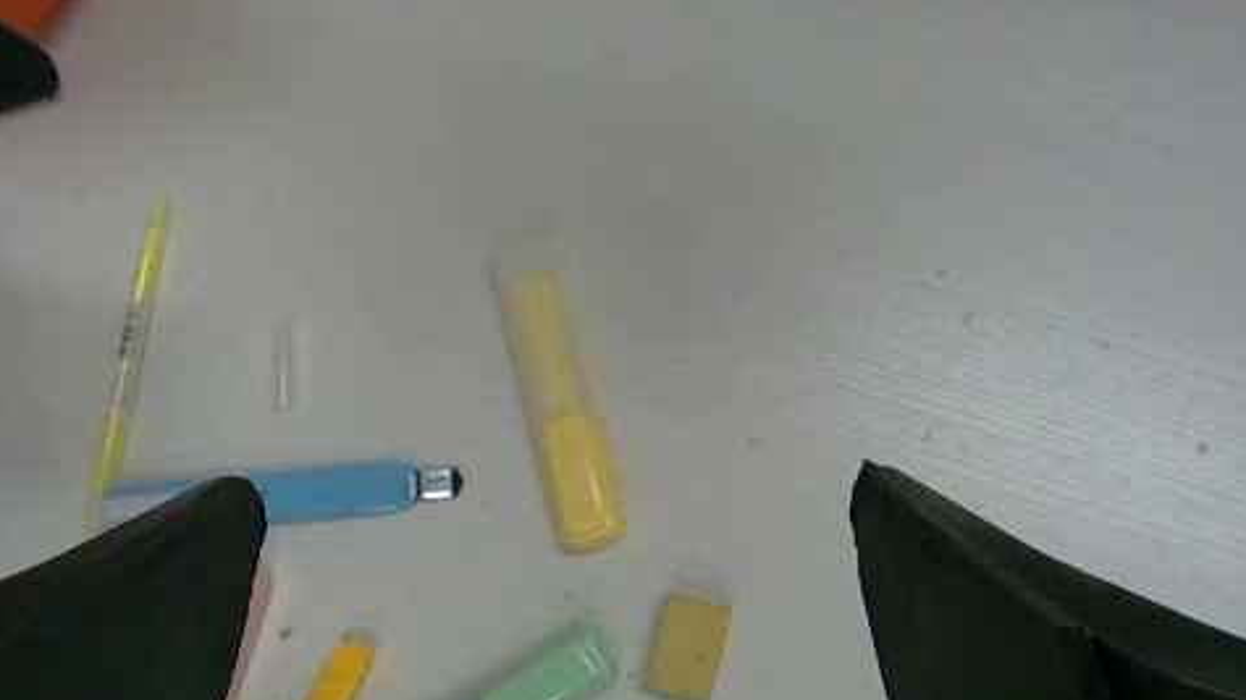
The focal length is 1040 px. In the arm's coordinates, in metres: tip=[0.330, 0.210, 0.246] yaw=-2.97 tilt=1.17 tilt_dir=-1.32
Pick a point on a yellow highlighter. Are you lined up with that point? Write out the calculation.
Yellow highlighter: at (560, 412)
Where the gripper would land if lowered vertically: (695, 595)
Error right in the image ≈ -0.046 m
Error up in the image ≈ 0.065 m
Image right, in the arm's axes = (cos(yaw), sin(yaw)) = (cos(-2.97), sin(-2.97)) = (-0.985, -0.171)
Image up, in the arm's axes = (-sin(yaw), cos(yaw)) = (0.171, -0.985)
Move = error right · image right + error up · image up = -0.046 · (-0.985, -0.171) + 0.065 · (0.171, -0.985) = (0.056, -0.056) m
Goal = tip + move = (0.330, 0.210) + (0.056, -0.056) = (0.386, 0.154) m
Length of the move = √(0.056² + (-0.056)²) = 0.079 m
Lined up (within 0.02 m)? 0.079 ≥ 0.02, so no
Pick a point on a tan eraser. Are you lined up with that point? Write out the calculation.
Tan eraser: at (688, 648)
Where the gripper would land if lowered vertically: (695, 595)
Error right in the image ≈ -0.003 m
Error up in the image ≈ -0.017 m
Image right, in the arm's axes = (cos(yaw), sin(yaw)) = (cos(-2.97), sin(-2.97)) = (-0.985, -0.171)
Image up, in the arm's axes = (-sin(yaw), cos(yaw)) = (0.171, -0.985)
Move = error right · image right + error up · image up = -0.003 · (-0.985, -0.171) + (-0.017) · (0.171, -0.985) = (0.000, 0.017) m
Goal = tip + move = (0.330, 0.210) + (0.000, 0.017) = (0.330, 0.227) m
Length of the move = √(0.000² + 0.017²) = 0.017 m
Lined up (within 0.02 m)? 0.017 < 0.02, so yes
